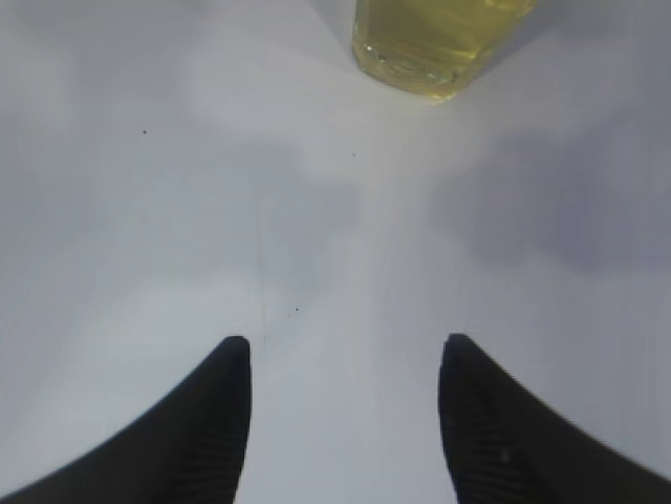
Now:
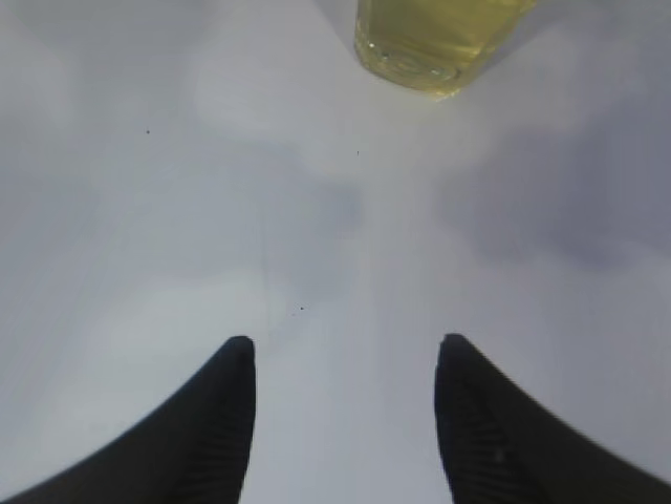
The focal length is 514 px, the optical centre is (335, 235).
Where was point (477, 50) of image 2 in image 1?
[473, 55]
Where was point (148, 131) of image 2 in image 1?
[145, 131]
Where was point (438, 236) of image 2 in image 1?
[433, 239]
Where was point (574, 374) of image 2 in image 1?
[566, 377]
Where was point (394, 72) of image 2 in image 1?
[391, 75]
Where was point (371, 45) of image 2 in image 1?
[369, 48]
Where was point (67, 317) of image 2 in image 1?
[61, 316]
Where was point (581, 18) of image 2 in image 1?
[576, 24]
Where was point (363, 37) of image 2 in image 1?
[360, 39]
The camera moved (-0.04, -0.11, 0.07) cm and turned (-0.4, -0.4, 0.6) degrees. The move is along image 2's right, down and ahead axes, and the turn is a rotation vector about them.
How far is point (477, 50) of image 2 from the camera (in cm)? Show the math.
Same point in image 1: (473, 55)
Lens distortion: small
Without the rotation = (473, 55) rotated by (0.4, 0.4, -0.6) degrees = (475, 49)
Disparity in x = 475 − 477 = -2 px, too small to triangulate
Estimated depth ≈ 20.3 cm
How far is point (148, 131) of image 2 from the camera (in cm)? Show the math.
Same point in image 1: (145, 131)
Lens distortion: small
Without the rotation = (145, 131) rotated by (0.4, 0.4, -0.6) degrees = (148, 130)
Disparity in y = 130 − 131 = -1 px, too small to triangulate
Estimated depth ≈ 25.7 cm
